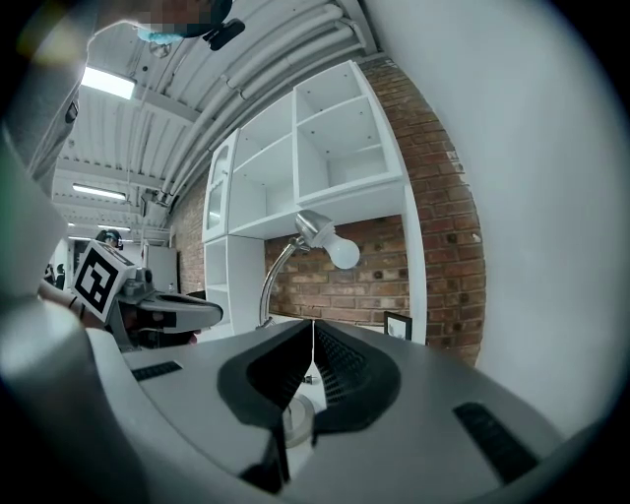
Query: what is distance between the surface at 442,234 and the surface at 425,127
Report lengths in meters.
Result: 0.52
Query: Which of these two is further from the camera: the surface at 375,194, the surface at 271,223?
Result: surface at 271,223
Query: What distance is the surface at 425,127 from the camera at? Report lengths in meters.
Result: 0.49
Query: Would the surface at 182,255 be farther from the viewpoint than the surface at 384,236? (yes/no)
Result: Yes.
Query: From where this photo was taken, how far away is the surface at 409,303? Report lengths in meters.
Result: 0.52
Query: Estimate the true distance between the surface at 375,194 and the surface at 384,236. Report lengths in meters.
Result: 0.29
Query: Report the depth value at the surface at 442,234. Report lengths in meters.
Result: 0.47
